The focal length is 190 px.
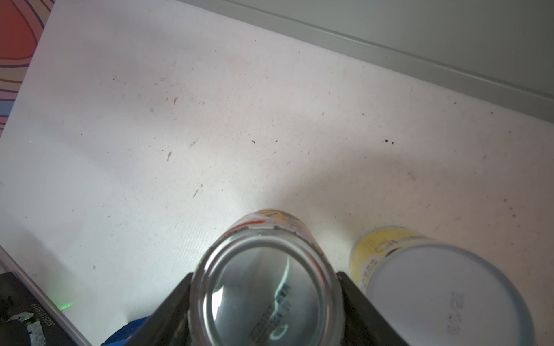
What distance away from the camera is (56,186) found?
10.87 inches

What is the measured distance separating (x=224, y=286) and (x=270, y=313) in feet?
0.067

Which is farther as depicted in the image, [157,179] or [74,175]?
[74,175]

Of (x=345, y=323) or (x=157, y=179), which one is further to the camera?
(x=157, y=179)

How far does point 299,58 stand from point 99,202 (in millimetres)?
295

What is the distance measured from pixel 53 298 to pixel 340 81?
434 mm

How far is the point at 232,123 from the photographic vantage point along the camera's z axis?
0.214m

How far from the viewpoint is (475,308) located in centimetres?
10.1

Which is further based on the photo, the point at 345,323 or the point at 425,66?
the point at 425,66

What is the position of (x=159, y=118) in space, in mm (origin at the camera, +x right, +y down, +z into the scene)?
(-131, -62, 240)

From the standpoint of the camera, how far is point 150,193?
23.3cm

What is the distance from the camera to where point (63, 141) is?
0.282 metres

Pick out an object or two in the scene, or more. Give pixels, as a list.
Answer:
- small yellow-orange can [267, 285]

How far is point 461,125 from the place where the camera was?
6.28 inches

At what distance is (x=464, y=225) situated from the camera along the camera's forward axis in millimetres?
153

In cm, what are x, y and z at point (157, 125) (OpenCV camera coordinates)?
(-13.3, -5.4, 24.0)

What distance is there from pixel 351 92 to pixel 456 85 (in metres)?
0.079

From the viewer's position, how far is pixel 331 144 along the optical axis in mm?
185
